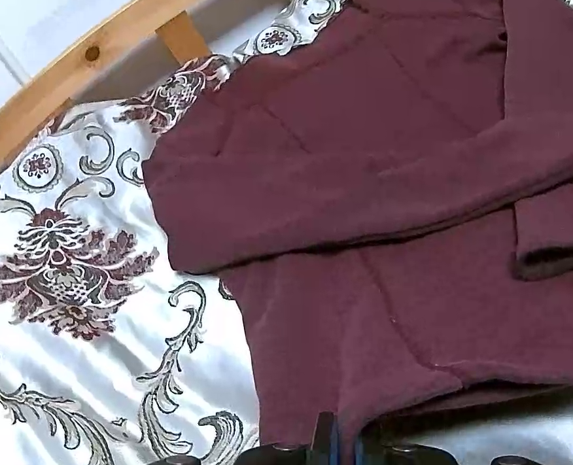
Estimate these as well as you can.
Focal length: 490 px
Please report the distance between the lens and the patterned bedspread seen at 33,329. Measure in centimetres.
35.4 cm

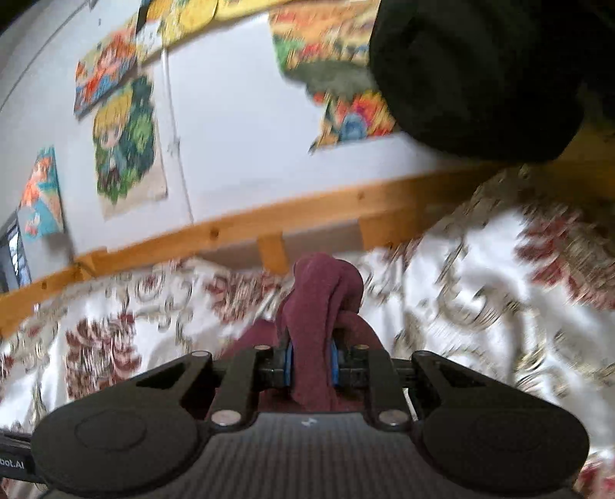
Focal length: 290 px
Please report the distance between the lens and the wooden bed rail seen at 231,234. Measure in centimetres.
52.3 cm

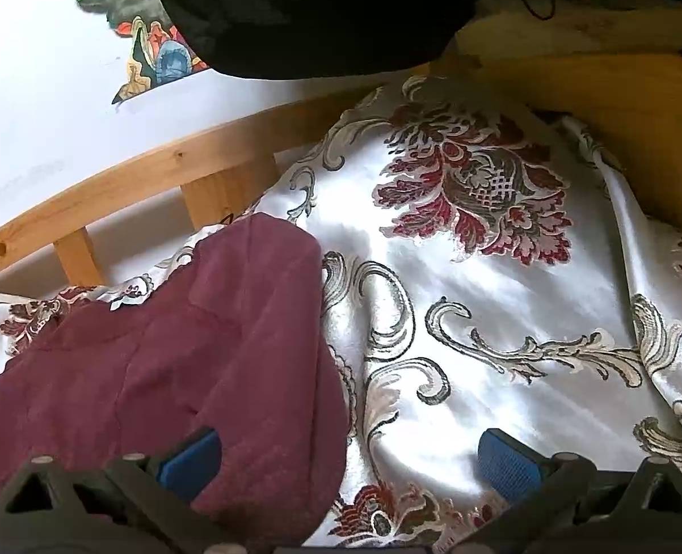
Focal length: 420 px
Please report the distance between the lens and the patterned bedspread seen at 505,334. Measure in centimetres.
21.4 cm

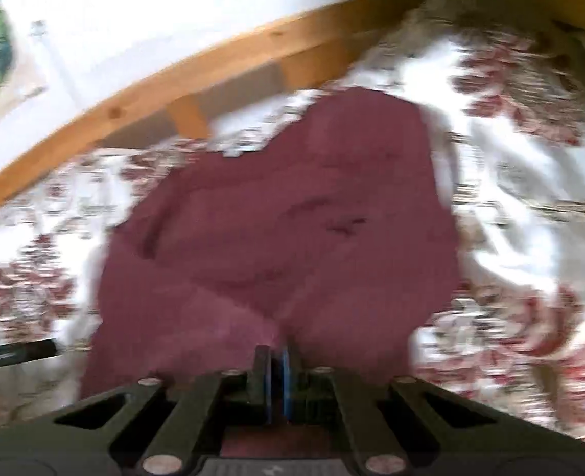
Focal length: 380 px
Please report the distance between the lens and pixel 255,197. Measure in centimetres.
40.7 cm

